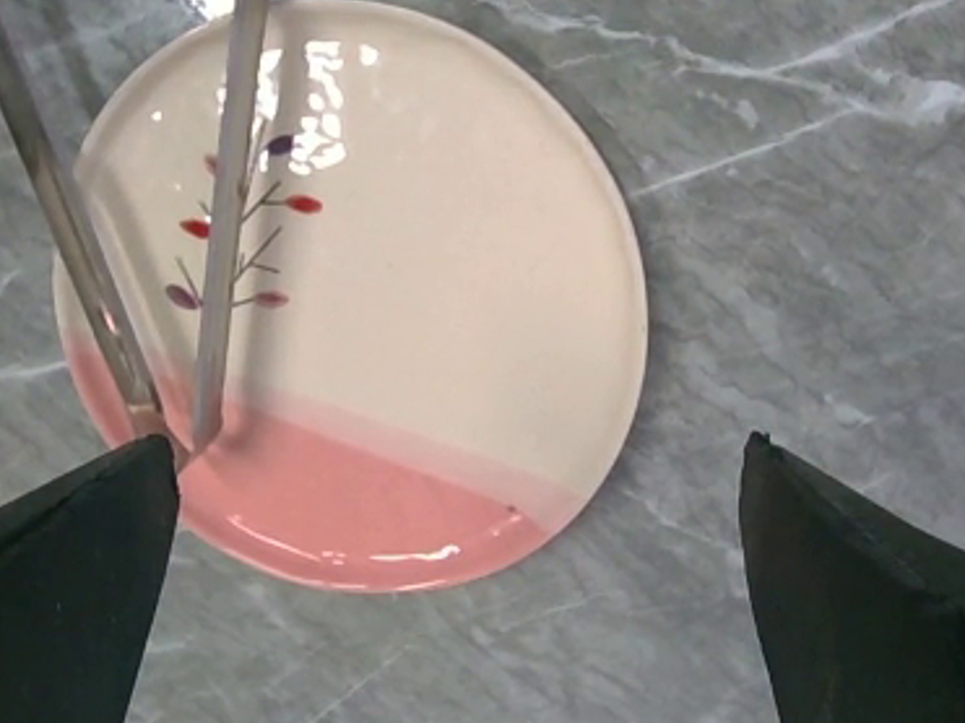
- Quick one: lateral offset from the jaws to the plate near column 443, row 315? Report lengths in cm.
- left: 1.1 cm
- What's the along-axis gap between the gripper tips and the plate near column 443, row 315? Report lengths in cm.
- around 14.6 cm
